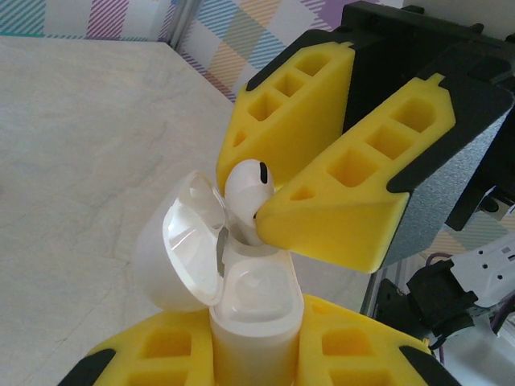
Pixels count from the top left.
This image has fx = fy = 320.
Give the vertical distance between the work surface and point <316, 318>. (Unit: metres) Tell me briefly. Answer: It's 0.271 m up.
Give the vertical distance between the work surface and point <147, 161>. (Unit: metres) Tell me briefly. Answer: Its height is 0.000 m.
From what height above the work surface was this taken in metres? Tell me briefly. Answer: It's 0.321 m up.
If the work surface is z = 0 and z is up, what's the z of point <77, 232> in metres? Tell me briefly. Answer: It's 0.000 m up.
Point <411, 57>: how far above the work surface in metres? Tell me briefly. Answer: It's 0.317 m up.
